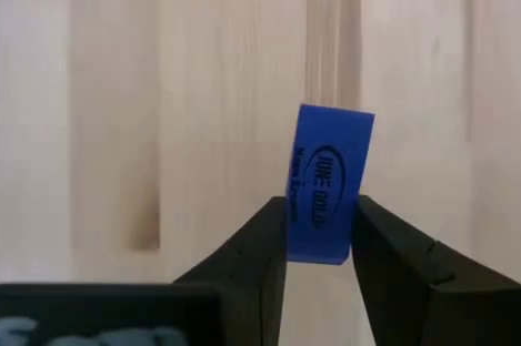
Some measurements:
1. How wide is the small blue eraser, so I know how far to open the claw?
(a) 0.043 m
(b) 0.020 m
b
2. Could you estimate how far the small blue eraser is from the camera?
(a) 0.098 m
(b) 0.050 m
a
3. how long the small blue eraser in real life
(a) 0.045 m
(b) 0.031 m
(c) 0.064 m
a
